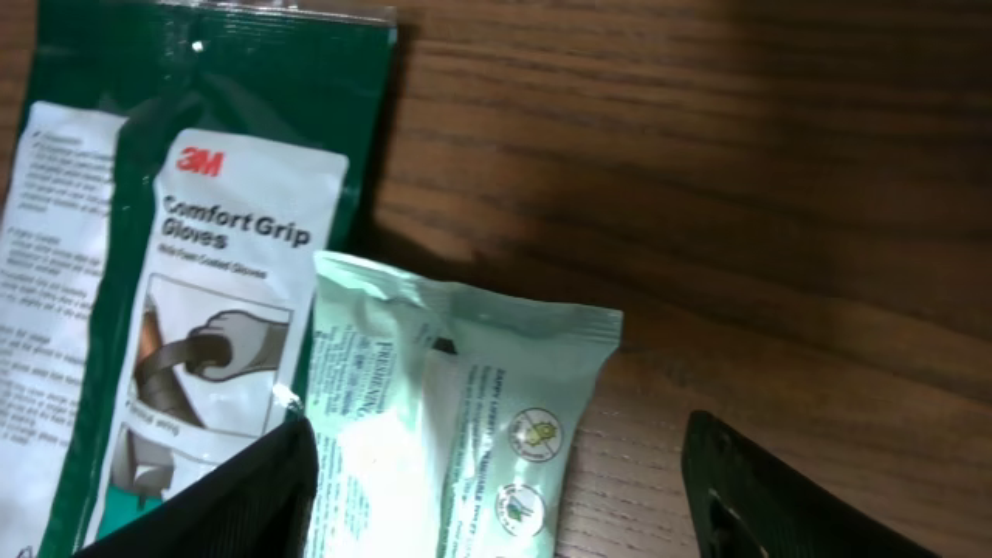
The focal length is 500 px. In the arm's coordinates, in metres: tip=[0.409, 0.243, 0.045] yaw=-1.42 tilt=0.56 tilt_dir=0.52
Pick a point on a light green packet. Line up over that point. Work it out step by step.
Light green packet: pixel (456, 366)
Going straight down, the gripper lands at: (517, 429)
Offset right in the image: about -0.015 m
Offset up in the image: about 0.014 m
Image right, in the arm's axes = (cos(yaw), sin(yaw)) = (cos(-1.42), sin(-1.42)) = (0.150, -0.989)
Image up, in the arm's axes = (-sin(yaw), cos(yaw)) = (0.989, 0.150)
Move = offset right * image right + offset up * image up = -0.015 * (0.150, -0.989) + 0.014 * (0.989, 0.150) = (0.012, 0.017) m
New position = tip + move = (0.409, 0.243) + (0.012, 0.017) = (0.421, 0.260) m
Distance to move = sqrt(0.012^2 + 0.017^2) = 0.021 m
Lined up to begin with (within 0.02 m)? 0.021 >= 0.02, so no
